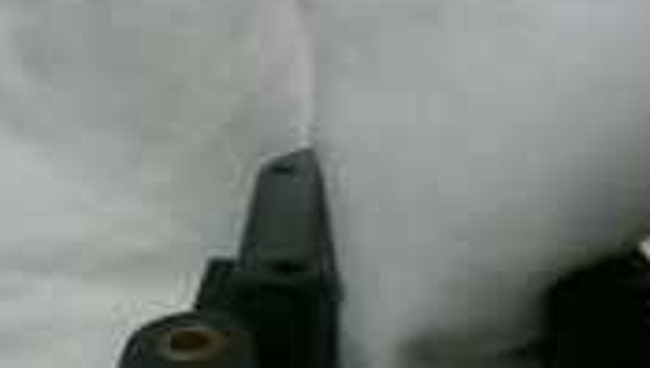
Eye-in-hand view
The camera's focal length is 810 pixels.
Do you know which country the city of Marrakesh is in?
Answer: Marrakesh is in Morocco.
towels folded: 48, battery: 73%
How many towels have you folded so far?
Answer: 48 towels
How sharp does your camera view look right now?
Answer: Blurry and low in detail
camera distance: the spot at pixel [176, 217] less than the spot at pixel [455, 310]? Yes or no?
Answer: No
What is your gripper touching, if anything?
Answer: Apparently some pale, cloth-like material
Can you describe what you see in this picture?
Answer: A close-up shows dark gripper parts, one with a brass-coloured ring, against soft whitish material that fills most of the view.
